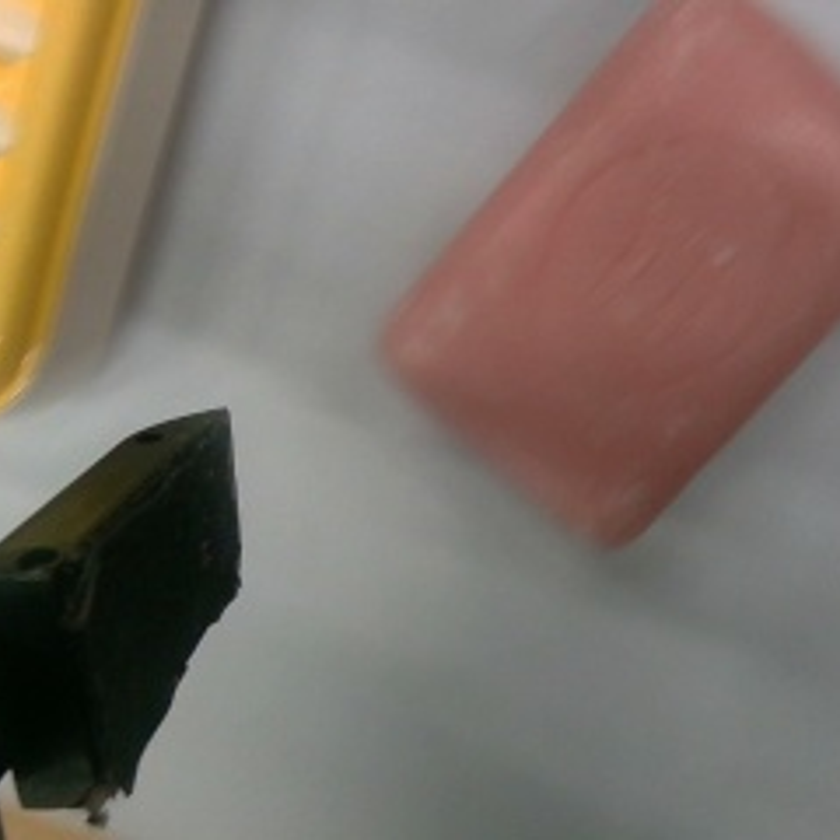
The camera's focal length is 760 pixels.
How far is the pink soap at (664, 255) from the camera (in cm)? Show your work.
Actual span ≈ 7.4 cm
Opposite edges: (486, 457), (830, 69)
Apparent span = √((830 - 486)² + (457 - 69)²) = 519 px
Depth = focal length × actual span / apparent span = 760 × 7.4 / 519 = 10.8 cm
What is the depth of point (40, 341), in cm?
11.2
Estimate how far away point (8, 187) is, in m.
0.11
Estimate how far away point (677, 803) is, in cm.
15.4
